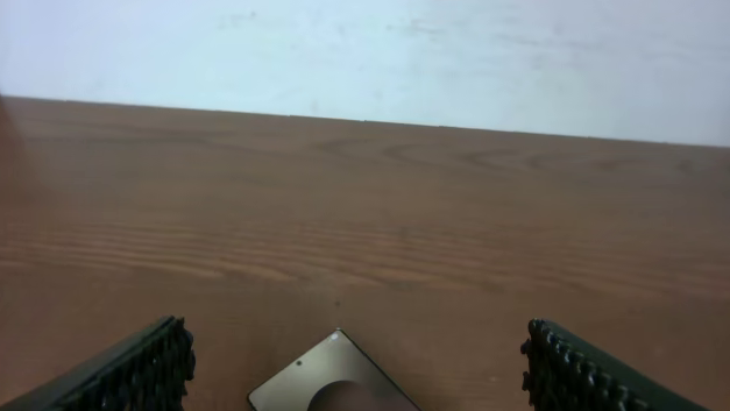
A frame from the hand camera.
**Question:** depth of pixel (484, 240)
Answer in cm. Digits only.
**Answer:** 38.8

**Question:** the camera and pixel (271, 363) less than 53 centimeters apart?
**Answer:** yes

**Question:** How much distance separates the camera from pixel (154, 304)? Answer in cm. Digits only.
**Answer:** 29.1

**Question:** What distance separates pixel (113, 134) from the camera? Answer in cm. Digits only.
**Answer:** 50.5

**Question:** Estimate the camera's range to pixel (532, 79). Answer in cm. Digits only.
**Answer:** 58.0

**Question:** What's the 3D distance pixel (113, 134) to pixel (484, 240)? Answer in cm. Digits only.
**Answer:** 49.2

**Question:** Nearer to camera: pixel (470, 254), or pixel (658, 377)?
**Answer:** pixel (658, 377)

